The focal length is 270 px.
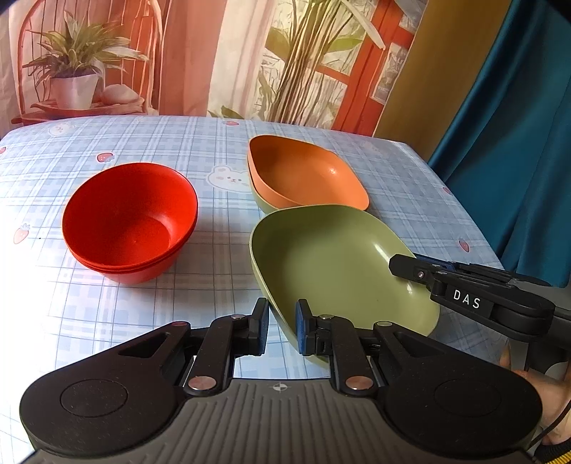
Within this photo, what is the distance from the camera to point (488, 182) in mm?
406

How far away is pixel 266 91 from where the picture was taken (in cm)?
51.0

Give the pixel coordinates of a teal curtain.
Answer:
[518, 143]

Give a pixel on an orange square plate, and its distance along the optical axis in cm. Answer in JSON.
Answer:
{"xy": [303, 171], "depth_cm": 36.8}

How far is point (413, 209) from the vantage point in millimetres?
394

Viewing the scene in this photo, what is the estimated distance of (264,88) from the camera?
50.5cm

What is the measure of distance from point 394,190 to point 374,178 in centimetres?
3.9

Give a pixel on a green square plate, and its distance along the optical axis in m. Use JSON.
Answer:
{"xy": [339, 264], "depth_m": 0.219}

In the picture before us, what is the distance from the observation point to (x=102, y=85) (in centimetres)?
41.3

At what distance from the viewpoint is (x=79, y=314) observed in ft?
0.57

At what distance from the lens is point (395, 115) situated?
57.0cm

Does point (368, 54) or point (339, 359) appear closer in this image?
point (339, 359)

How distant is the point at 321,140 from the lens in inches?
18.47

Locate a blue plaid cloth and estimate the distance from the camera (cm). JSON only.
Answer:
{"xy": [107, 143], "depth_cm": 32.5}

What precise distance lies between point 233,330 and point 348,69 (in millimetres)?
576

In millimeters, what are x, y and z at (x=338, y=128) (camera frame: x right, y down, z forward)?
(136, -264, 578)

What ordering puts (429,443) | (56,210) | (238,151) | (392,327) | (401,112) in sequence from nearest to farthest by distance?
1. (429,443)
2. (392,327)
3. (56,210)
4. (238,151)
5. (401,112)

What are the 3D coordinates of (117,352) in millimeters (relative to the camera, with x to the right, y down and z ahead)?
(-50, 34, 66)

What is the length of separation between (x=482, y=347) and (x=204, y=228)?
0.37 metres
